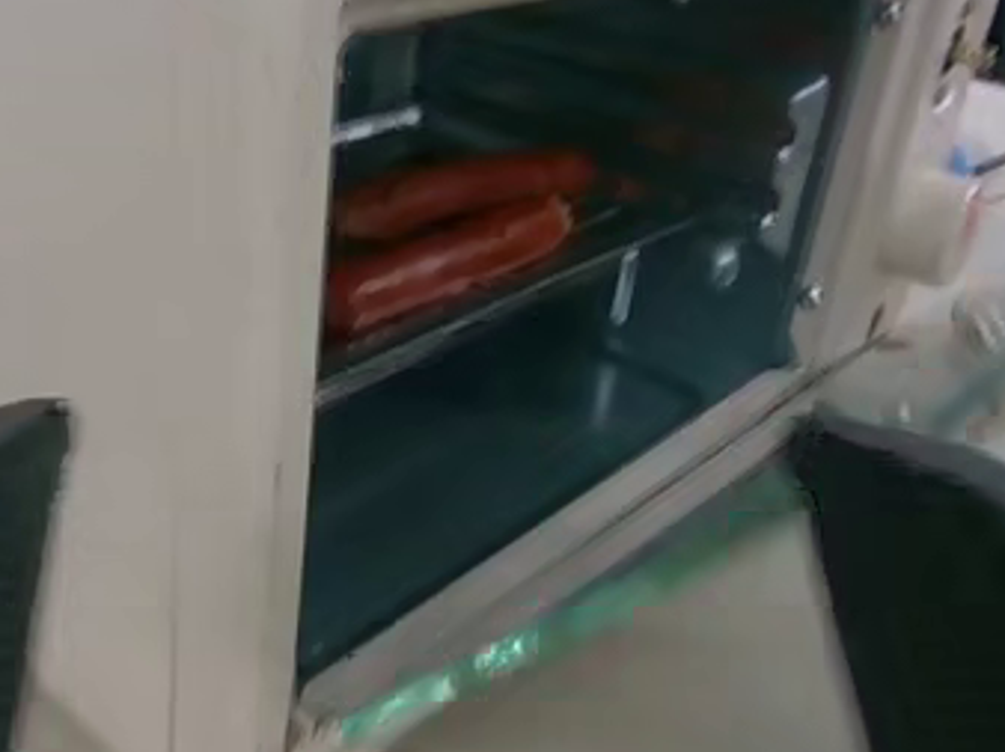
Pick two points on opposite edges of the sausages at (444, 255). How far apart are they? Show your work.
Real size ≈ 2.2 cm
Opposite edges: (435, 230), (460, 300)
Size in the image = √((460 − 435)² + (300 − 230)²) = 74 px
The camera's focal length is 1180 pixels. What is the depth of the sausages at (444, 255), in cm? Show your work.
Depth = focal length × real size / size in the image = 1180 × 2.2 / 74 = 35.1 cm
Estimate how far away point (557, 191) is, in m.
0.395
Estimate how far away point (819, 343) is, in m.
0.405
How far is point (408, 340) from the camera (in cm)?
30.9
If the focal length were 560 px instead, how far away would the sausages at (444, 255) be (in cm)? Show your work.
Depth = focal length × real size / size in the image = 560 × 2.2 / 74 = 16.6 cm
